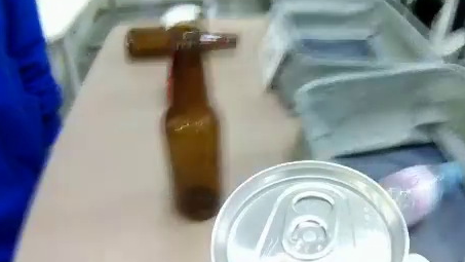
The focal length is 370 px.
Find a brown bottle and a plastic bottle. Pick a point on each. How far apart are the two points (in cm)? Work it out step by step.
Brown bottle: pixel (190, 118), depth ≈ 29.0 cm
Plastic bottle: pixel (419, 187), depth ≈ 34.1 cm
Offset across the image ≈ 21.4 cm
Depth offset = 34.1 − 29.0 = 5.1 cm
Straight-line distance = √(offset across the image² + depth offset²) = √(21.4² + 5.1²) = 22.0 cm
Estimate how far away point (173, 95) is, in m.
0.283
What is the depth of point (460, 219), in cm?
37.8
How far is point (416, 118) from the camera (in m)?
0.460
